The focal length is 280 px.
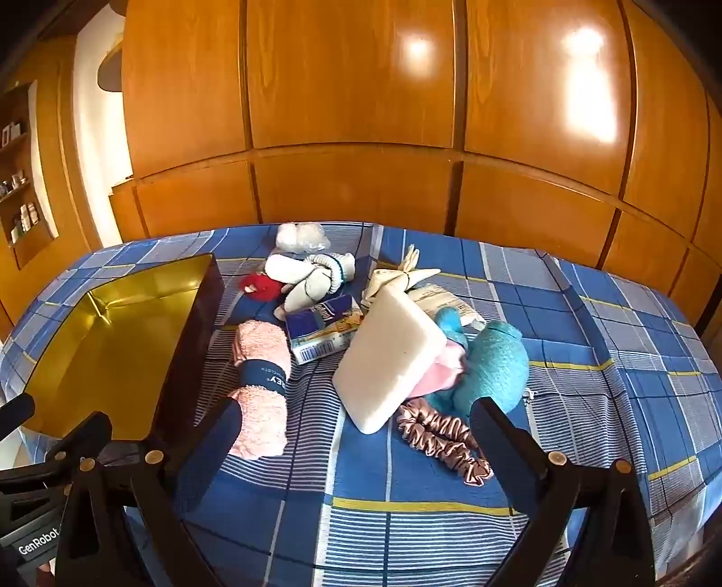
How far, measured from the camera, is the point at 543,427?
193 mm

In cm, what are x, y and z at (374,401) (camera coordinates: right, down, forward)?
(1.3, 5.8, 18.3)

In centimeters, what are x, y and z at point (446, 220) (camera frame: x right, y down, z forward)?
(17.0, -17.7, 47.9)

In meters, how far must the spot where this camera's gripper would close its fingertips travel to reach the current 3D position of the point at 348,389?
0.079

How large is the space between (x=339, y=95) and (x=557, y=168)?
406mm

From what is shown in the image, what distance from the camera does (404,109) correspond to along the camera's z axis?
1.172ft

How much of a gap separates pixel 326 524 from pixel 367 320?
0.461ft

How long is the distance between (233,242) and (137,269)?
0.230 m

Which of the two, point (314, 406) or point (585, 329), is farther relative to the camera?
point (585, 329)

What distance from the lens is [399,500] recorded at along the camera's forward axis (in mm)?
149

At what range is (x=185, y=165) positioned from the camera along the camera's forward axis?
1.511ft

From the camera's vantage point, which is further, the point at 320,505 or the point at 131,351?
the point at 131,351

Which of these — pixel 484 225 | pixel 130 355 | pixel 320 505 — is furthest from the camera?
pixel 484 225

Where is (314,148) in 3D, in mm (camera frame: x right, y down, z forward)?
(-72, -297, 427)

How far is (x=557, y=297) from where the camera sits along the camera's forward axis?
0.343m

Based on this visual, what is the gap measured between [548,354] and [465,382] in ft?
0.508

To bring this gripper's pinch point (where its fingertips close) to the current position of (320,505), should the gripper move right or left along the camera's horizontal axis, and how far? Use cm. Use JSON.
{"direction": "left", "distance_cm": 2.3}

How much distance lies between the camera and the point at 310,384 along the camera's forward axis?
0.230 metres

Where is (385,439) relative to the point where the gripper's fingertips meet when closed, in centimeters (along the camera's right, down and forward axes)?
(2.1, 5.6, 6.3)

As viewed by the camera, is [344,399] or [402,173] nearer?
[344,399]

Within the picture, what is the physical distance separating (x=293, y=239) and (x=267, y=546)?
0.373m

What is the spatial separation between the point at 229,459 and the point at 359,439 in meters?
0.103

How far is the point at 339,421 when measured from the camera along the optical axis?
0.653 ft

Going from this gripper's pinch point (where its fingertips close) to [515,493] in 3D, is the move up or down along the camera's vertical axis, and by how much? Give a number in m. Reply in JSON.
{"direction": "down", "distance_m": 0.018}

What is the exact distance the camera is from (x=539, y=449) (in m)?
0.064

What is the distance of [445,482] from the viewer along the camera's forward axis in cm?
16.1

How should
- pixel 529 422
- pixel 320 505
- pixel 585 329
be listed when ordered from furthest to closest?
pixel 585 329, pixel 529 422, pixel 320 505
